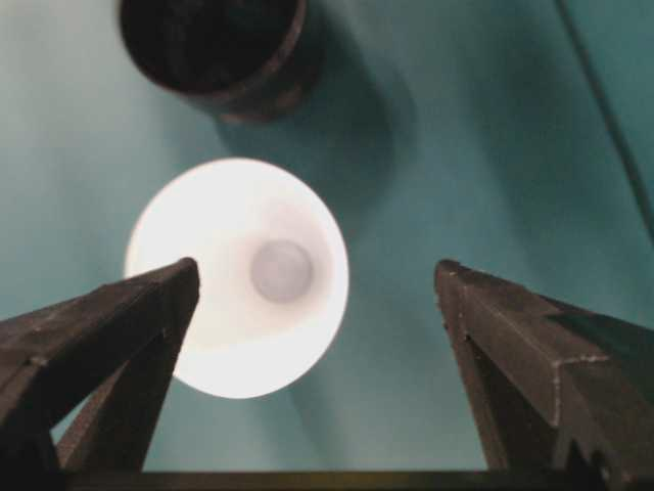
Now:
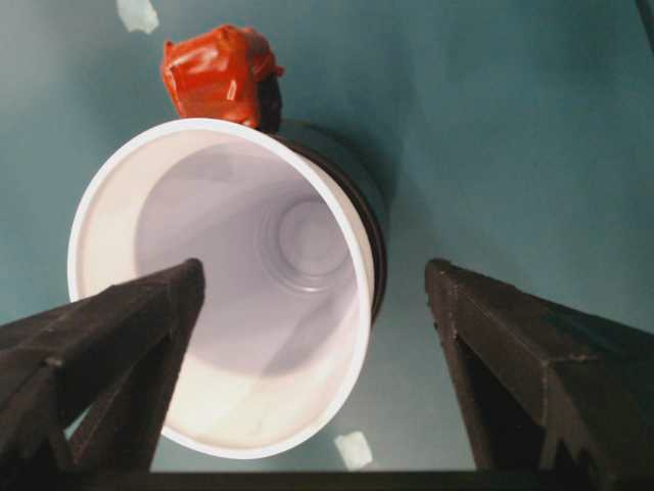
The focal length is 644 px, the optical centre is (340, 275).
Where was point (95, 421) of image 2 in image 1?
on the gripper
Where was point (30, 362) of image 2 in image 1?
on the gripper
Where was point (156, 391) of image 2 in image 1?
on the gripper
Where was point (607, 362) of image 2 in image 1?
on the gripper
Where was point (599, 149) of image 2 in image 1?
out of view
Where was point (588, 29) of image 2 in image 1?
out of view
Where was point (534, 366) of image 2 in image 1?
on the gripper
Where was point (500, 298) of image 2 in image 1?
on the gripper
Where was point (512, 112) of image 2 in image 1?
out of view
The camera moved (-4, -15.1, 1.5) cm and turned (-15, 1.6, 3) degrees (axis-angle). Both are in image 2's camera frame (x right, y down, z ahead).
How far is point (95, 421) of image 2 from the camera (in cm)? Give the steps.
Same point in image 1: it moves with the camera, so can't triangulate
Depth ≈ 9.5 cm
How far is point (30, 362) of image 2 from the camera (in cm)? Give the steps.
Same point in image 1: it moves with the camera, so can't triangulate
Depth ≈ 6.7 cm
